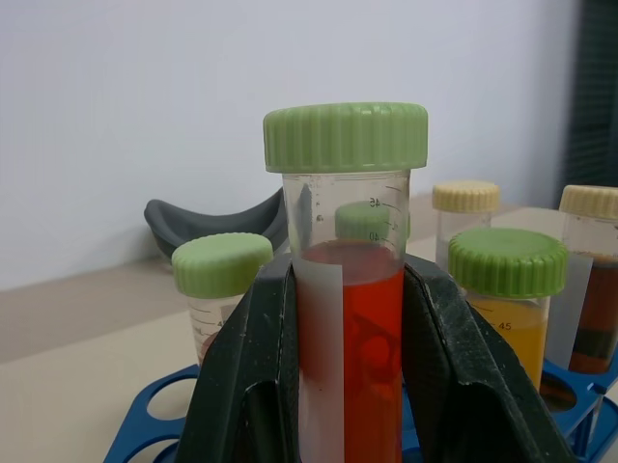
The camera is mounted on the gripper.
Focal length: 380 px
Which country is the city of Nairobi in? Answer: Kenya
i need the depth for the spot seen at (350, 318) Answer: approx. 2.9 inches
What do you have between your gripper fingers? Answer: I have a clear tube with a green cap and red liquid inside between my fingers.
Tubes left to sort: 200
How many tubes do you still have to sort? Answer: 200 tubes
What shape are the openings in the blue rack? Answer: The openings in the blue rack are round.
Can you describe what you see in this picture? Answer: Black gripper fingers are around a capped tube of red liquid, with other capped tubes in a blue rack on a pale table behind it.
